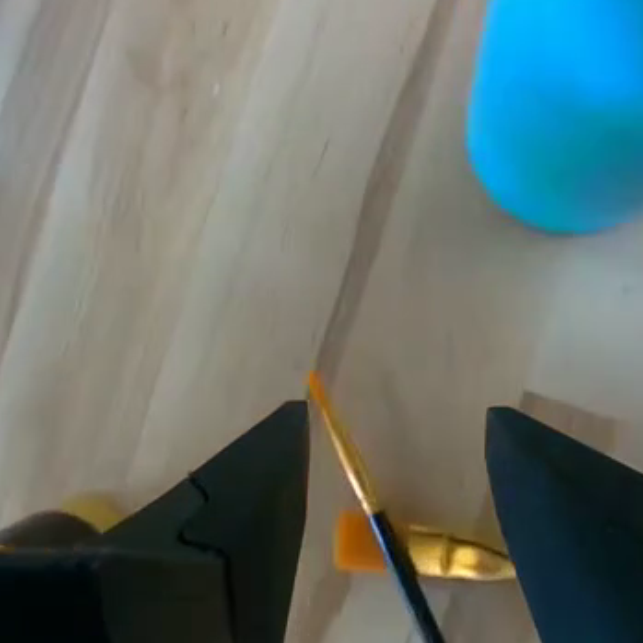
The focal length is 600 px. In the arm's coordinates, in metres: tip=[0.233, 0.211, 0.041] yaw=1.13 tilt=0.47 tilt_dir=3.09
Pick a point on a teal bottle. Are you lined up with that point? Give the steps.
Teal bottle: pixel (634, 98)
Where the gripper would land: (414, 415)
Offset right in the image ≈ 0.032 m
Offset up in the image ≈ 0.042 m
Image right, in the arm's axes = (cos(yaw), sin(yaw)) = (cos(1.13), sin(1.13)) = (0.427, 0.904)
Image up, in the arm's axes = (-sin(yaw), cos(yaw)) = (-0.904, 0.427)
Move = offset right · image right + offset up · image up = 0.032 · (0.427, 0.904) + 0.042 · (-0.904, 0.427) = (-0.024, 0.047) m
Target = tip + move = (0.233, 0.211) + (-0.024, 0.047) = (0.209, 0.258) m
Distance to move = √((-0.024)² + 0.047²) = 0.053 m
Lined up (within 0.02 m)? 0.053 ≥ 0.02, so no
